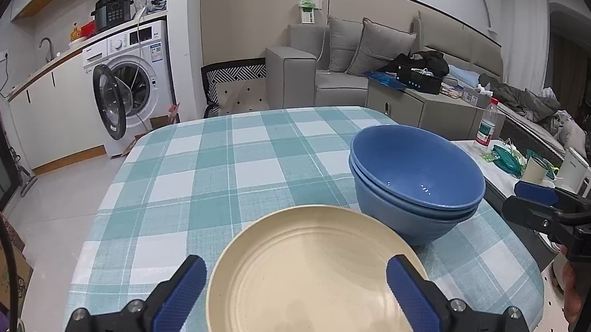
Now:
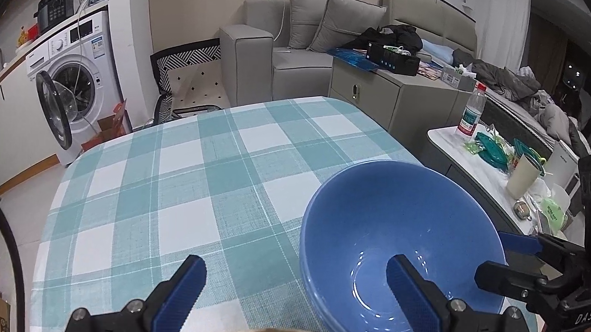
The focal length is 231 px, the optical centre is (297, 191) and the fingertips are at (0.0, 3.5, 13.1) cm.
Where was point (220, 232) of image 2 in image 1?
[286, 177]
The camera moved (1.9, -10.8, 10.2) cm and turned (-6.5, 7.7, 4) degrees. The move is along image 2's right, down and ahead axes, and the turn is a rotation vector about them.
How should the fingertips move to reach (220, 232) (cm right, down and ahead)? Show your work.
Match in image 1: (286, 177)
Lens distortion: small
With the camera's turn undone = (286, 177) rotated by (6.5, -7.7, -4) degrees = (252, 152)
Shift in y = 152 - 232 = -80 px
Pixels from centre = 152 - 191 = -39 px
Depth = (focal length × move down - pixels from centre × move ahead) / shift = (231 × (-10.8) - (-39) × 10.2) / (-80) = (-2494.8 - (-397.8)) / (-80) = -2097 / (-80) = 26.2 cm
Right of the camera ≈ -9.1 cm
Down from the camera ≈ 4.9 cm
Offset = (right, down, depth) - fingertips = (-9.1, 4.9, 26.2) - (0.0, 3.5, 13.1) = (-9.1, 1.4, 13.1) cm
Between the fingers? no
